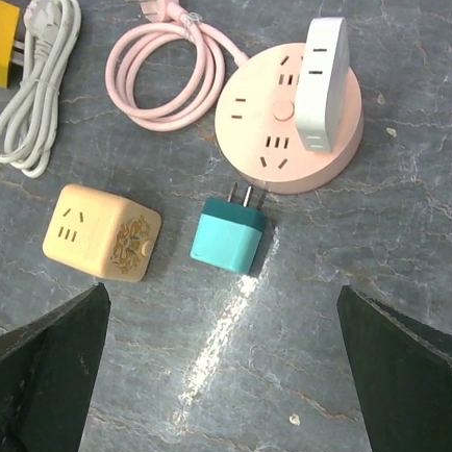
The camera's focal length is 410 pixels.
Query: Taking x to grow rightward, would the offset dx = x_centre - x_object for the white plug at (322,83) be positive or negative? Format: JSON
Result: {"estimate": "negative"}
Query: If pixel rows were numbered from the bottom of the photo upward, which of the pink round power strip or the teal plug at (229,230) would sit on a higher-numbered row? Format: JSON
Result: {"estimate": "the pink round power strip"}
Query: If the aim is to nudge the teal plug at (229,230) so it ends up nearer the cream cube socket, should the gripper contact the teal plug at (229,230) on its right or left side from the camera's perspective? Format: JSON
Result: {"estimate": "right"}
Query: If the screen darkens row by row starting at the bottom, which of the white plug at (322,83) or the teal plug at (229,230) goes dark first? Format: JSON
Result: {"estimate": "the teal plug"}
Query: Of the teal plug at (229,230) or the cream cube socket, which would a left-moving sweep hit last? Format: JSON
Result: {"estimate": "the cream cube socket"}
